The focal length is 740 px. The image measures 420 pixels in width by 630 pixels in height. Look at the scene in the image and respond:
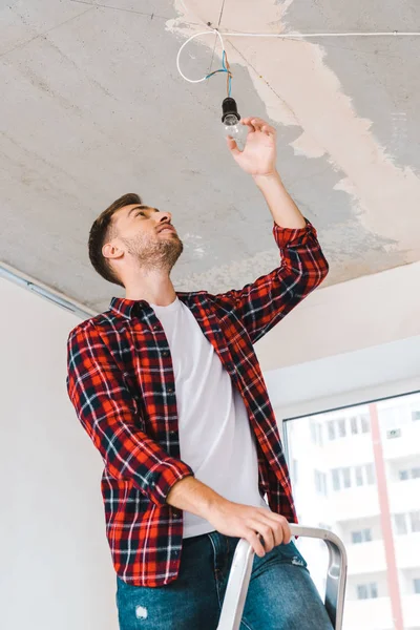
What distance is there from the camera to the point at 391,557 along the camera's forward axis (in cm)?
316

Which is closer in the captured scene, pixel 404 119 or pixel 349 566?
pixel 404 119

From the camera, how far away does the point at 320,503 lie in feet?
11.3

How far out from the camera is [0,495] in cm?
279

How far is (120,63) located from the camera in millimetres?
2217

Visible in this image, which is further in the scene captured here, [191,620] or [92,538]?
[92,538]

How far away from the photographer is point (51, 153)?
260 centimetres

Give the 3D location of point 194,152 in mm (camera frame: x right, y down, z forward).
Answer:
(-53, -570, 2602)

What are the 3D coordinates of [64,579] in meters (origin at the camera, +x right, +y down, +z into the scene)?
(-0.58, 1.05, 2.94)

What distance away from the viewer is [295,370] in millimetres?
3381

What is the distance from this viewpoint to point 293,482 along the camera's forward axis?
11.8ft

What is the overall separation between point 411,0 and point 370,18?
0.38 feet

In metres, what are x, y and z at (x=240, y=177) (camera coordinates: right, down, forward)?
(0.11, -0.51, 2.74)

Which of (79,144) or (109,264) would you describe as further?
(79,144)

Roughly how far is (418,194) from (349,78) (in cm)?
73

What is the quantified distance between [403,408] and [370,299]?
0.56 metres

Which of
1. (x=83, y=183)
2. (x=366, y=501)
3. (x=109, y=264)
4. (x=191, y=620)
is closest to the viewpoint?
(x=191, y=620)

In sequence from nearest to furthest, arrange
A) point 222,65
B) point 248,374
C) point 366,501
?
point 248,374, point 222,65, point 366,501

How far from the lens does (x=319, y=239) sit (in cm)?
314

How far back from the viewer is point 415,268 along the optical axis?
3.27 metres

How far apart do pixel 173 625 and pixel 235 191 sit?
1.85m

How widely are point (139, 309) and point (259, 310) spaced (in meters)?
0.31

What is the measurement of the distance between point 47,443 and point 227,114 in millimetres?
1851
